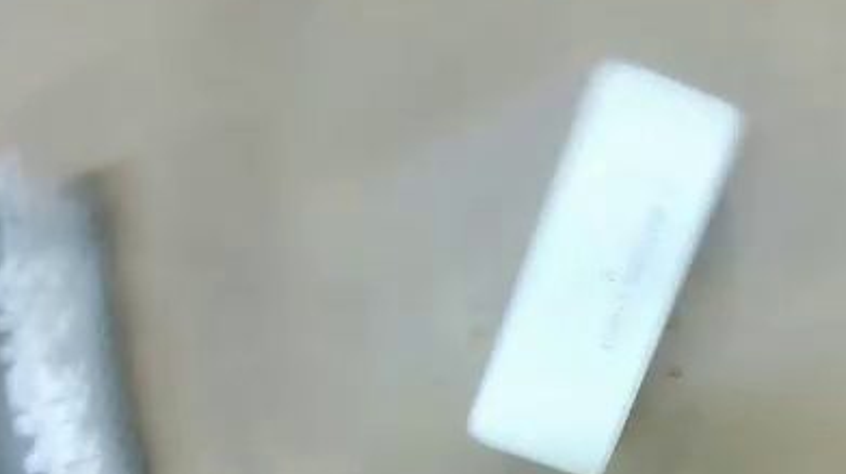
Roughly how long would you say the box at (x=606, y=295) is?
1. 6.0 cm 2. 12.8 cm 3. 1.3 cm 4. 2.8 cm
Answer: 2.
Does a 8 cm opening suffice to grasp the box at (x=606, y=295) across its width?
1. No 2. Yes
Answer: 2.
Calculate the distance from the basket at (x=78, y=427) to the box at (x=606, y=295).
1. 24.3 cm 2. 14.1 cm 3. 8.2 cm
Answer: 1.
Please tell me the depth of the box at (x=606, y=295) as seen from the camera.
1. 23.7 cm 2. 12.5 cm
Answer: 1.
